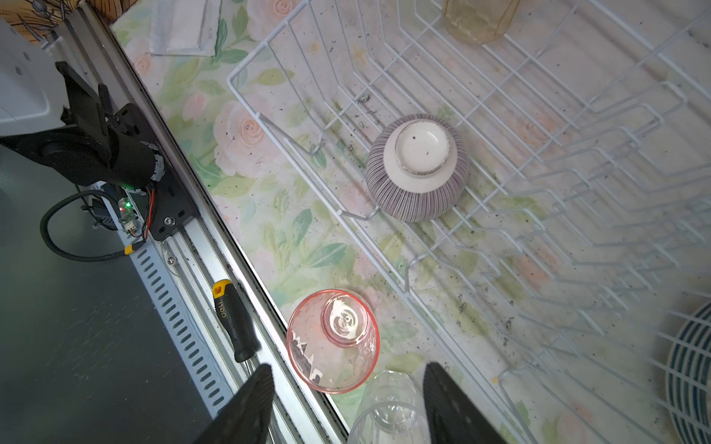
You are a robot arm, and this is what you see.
dist the point at <246, 26> to the point at <173, 403> (centimetres): 50.2
the point at <504, 94> to the point at <428, 209> straight line (centimetres): 18.3
nearer to lens (the point at <428, 209> / the point at <246, 26>): point at <428, 209>
depth reading for the point at <584, 143> (centimetres): 28.9
the point at <639, 196> to the point at <584, 143> dist (centimetres): 7.8
the point at <173, 403> distance from viewpoint (centimetres): 32.5
